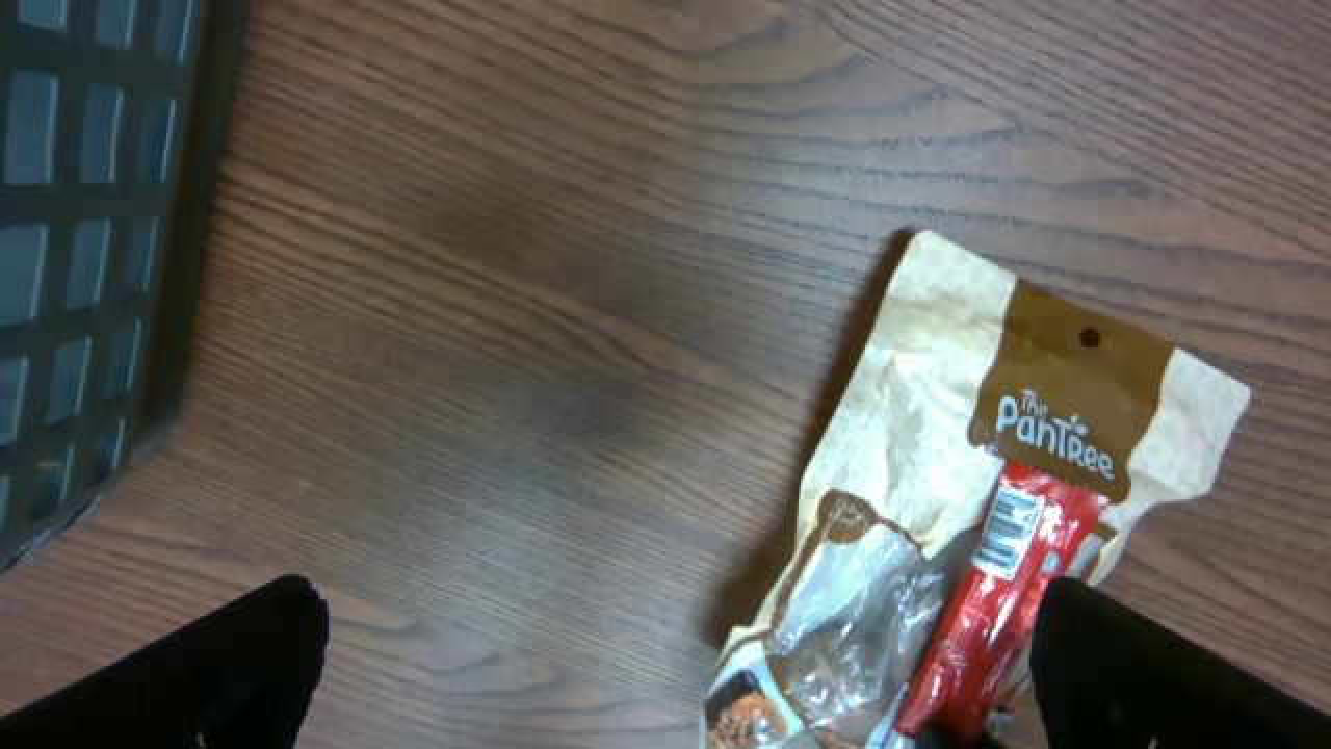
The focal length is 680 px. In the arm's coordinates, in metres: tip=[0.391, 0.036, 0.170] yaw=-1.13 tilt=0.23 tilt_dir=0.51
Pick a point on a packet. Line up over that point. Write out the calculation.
Packet: pixel (1009, 388)
Where the gripper would land: (673, 363)
Error right in the image ≈ 0.124 m
Error up in the image ≈ -0.003 m
Image right, in the arm's axes = (cos(yaw), sin(yaw)) = (cos(-1.13), sin(-1.13)) = (0.427, -0.904)
Image up, in the arm's axes = (-sin(yaw), cos(yaw)) = (0.904, 0.427)
Move = error right × image right + error up × image up = 0.124 × (0.427, -0.904) + (-0.003) × (0.904, 0.427) = (0.050, -0.113) m
Goal = tip + move = (0.391, 0.036) + (0.050, -0.113) = (0.441, -0.077) m
Distance to move = √(0.050² + (-0.113)²) = 0.124 m
Lined up already (within 0.02 m)? 0.124 ≥ 0.02, so no
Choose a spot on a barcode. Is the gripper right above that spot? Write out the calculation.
Barcode: pixel (1013, 517)
Where the gripper would land: (673, 363)
Error right in the image ≈ 0.129 m
Error up in the image ≈ -0.051 m
Image right, in the arm's axes = (cos(yaw), sin(yaw)) = (cos(-1.13), sin(-1.13)) = (0.427, -0.904)
Image up, in the arm's axes = (-sin(yaw), cos(yaw)) = (0.904, 0.427)
Move = error right × image right + error up × image up = 0.129 × (0.427, -0.904) + (-0.051) × (0.904, 0.427) = (0.009, -0.138) m
Goal = tip + move = (0.391, 0.036) + (0.009, -0.138) = (0.400, -0.102) m
Distance to move = √(0.009² + (-0.138)²) = 0.138 m
Lined up (within 0.02 m)? 0.138 ≥ 0.02, so no
